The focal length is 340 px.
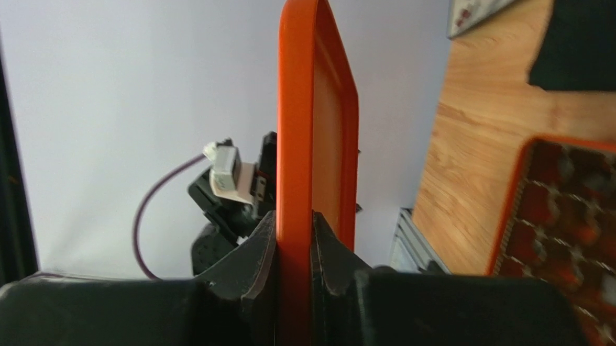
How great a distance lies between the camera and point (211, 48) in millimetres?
711

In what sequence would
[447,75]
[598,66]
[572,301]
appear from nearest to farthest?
[572,301], [598,66], [447,75]

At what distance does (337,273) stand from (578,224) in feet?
1.08

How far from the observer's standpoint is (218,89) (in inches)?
29.03

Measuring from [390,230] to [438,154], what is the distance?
0.838 ft

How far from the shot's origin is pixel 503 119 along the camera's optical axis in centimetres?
49.3

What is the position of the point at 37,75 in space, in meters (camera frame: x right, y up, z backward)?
(-0.605, 0.219, -0.724)

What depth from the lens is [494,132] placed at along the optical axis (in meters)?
0.51

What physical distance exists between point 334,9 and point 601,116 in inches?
20.18

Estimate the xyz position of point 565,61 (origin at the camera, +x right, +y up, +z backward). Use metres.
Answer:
(0.281, 0.122, -0.381)

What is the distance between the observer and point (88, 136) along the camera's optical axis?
0.77m

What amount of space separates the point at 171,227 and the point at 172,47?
0.43 m

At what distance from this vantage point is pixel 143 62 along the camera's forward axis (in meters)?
0.72

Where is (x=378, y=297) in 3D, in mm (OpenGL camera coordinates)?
(7, -12, -33)

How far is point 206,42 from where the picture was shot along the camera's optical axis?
707 millimetres

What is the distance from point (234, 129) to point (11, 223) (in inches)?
26.26

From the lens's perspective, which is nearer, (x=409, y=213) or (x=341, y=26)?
(x=341, y=26)

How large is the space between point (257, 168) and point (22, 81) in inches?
26.73

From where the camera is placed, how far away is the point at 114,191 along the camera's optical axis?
81.2 cm

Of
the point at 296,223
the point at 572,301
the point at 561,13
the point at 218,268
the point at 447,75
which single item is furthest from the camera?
the point at 447,75

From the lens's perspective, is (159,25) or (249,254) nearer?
(249,254)

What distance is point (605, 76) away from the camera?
33.5cm
